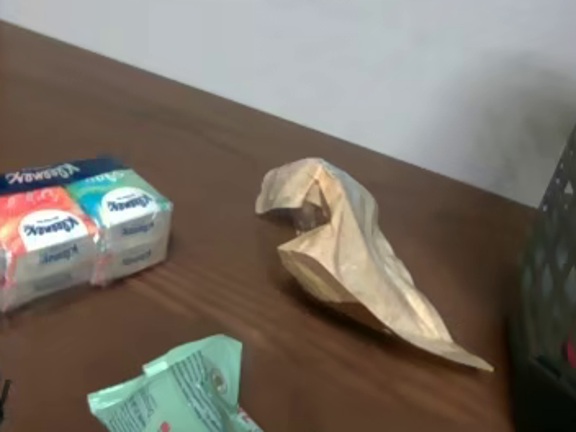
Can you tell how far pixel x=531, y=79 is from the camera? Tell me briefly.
Along the camera's viewing axis, pixel x=531, y=79 is 55 centimetres out.
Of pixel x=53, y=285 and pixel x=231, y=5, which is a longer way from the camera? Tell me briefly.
Comparing pixel x=231, y=5 and pixel x=53, y=285, the more distant object is pixel x=231, y=5.
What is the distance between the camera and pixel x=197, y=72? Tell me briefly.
Relative to the camera, pixel x=197, y=72 sits at a depth of 64 centimetres.
